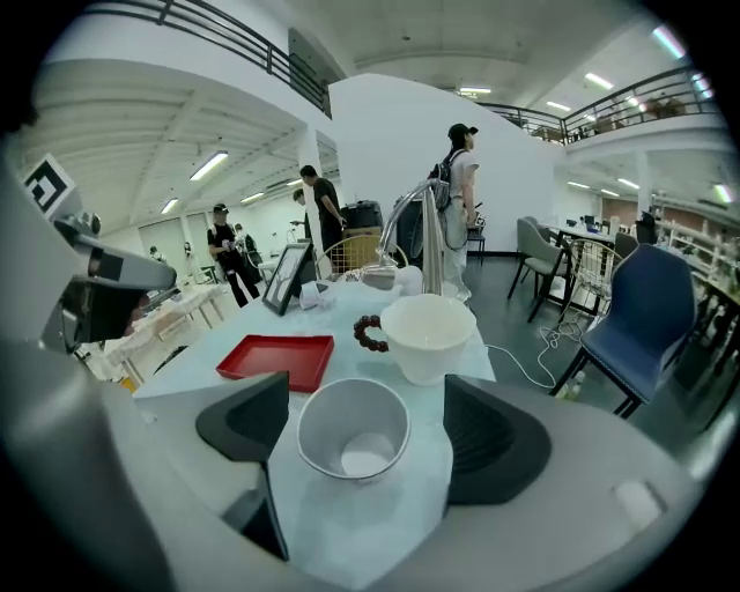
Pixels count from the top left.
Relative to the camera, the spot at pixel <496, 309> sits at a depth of 1.45 m.
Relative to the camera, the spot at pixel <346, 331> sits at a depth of 0.33 m.
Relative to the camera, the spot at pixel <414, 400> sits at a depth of 0.19 m.
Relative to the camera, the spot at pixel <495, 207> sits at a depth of 2.30 m.
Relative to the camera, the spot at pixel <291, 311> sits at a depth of 0.43 m.
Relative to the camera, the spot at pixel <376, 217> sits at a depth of 2.39 m.
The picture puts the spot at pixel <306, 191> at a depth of 2.24 m.
